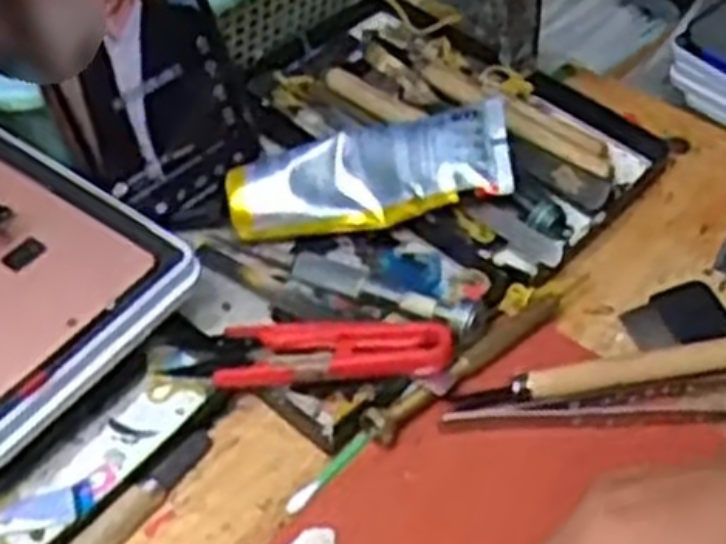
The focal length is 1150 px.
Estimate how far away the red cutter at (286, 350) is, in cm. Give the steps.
Edges: (152, 354), (453, 358)
Physical size parallel to the image plane ≈ 10.9 cm
Size in the image = sqrt((453 - 152)^2 + (358 - 354)^2) = 301 px
Depth = focal length * physical size / size in the image = 1150 * 10.9 / 301 = 41.6 cm
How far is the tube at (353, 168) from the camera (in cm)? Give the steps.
Edges: (228, 210), (508, 147)
Physical size parallel to the image plane ≈ 11.8 cm
Size in the image = sqrt((508 - 228)^2 + (210 - 147)^2) = 287 px
Depth = focal length * physical size / size in the image = 1150 * 11.8 / 287 = 47.3 cm
